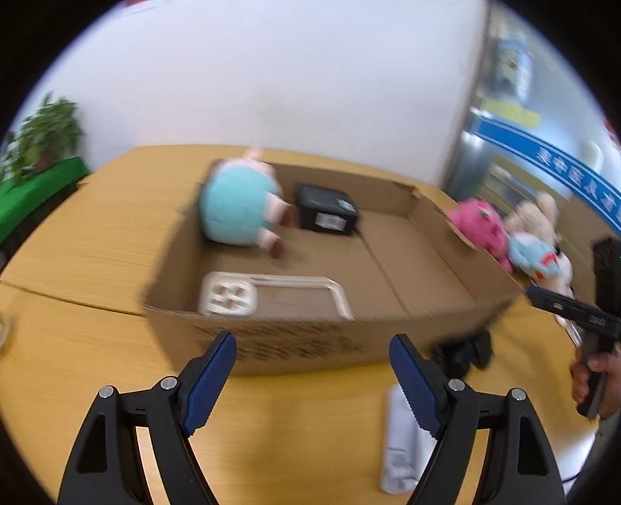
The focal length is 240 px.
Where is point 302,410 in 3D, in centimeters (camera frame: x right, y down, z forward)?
(-0.7, 11.7, 17.5)

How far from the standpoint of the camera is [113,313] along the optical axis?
18.8 centimetres

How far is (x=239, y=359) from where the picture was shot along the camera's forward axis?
6.41 inches

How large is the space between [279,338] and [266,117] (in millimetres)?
835

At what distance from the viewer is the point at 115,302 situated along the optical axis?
0.20 metres

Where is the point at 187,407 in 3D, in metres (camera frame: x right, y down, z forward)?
(-0.041, 0.045, 0.061)

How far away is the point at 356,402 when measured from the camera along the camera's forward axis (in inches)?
7.47

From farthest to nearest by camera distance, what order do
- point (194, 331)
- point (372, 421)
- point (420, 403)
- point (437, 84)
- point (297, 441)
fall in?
point (437, 84) → point (372, 421) → point (297, 441) → point (194, 331) → point (420, 403)

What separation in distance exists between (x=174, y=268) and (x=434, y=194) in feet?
3.16

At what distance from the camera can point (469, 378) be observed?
0.735 ft

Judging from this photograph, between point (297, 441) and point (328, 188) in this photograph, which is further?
point (328, 188)

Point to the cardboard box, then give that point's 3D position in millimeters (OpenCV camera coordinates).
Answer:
(295, 346), at (-11, 54, 161)

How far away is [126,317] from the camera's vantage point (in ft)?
0.62

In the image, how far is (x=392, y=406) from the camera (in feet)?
0.60

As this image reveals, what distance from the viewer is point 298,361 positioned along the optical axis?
0.18 meters

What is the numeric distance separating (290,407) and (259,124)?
2.847ft

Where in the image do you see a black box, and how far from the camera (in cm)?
(326, 214), 35.8 cm

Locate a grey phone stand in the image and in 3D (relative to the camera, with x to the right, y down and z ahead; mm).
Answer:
(404, 439), at (78, 143, 152)

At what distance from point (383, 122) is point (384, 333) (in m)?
0.90

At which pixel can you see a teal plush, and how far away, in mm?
[237,210], 252 mm

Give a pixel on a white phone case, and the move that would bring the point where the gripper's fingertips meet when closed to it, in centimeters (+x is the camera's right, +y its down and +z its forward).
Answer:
(268, 295), offset (-4.7, -0.6, 12.5)
